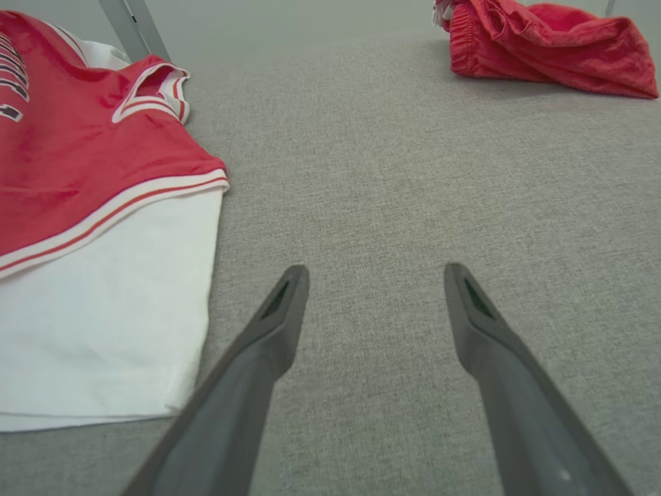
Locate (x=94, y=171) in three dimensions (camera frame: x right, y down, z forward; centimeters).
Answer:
(-14.9, -4.8, 22.5)

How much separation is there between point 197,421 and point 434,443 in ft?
0.312

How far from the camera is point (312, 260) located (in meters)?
0.173

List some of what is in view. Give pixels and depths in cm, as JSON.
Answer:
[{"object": "white sleeve", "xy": [80, 331], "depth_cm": 16.2}]

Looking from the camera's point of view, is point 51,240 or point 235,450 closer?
point 235,450

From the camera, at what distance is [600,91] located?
239 mm

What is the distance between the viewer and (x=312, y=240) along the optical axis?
18.0cm

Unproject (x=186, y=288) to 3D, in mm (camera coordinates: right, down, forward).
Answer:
(-67, 19, 166)

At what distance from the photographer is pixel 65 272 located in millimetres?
182

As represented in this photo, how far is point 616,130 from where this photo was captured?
21.0 centimetres

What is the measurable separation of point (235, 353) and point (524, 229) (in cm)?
15.5

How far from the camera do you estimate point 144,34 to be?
0.671 metres

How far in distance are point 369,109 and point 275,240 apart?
0.135 metres

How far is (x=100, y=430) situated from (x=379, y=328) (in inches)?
4.72

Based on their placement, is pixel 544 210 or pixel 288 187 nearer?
pixel 544 210

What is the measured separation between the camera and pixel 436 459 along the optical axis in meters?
0.120

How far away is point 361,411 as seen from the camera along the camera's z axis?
131 millimetres

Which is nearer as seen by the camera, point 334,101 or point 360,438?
point 360,438
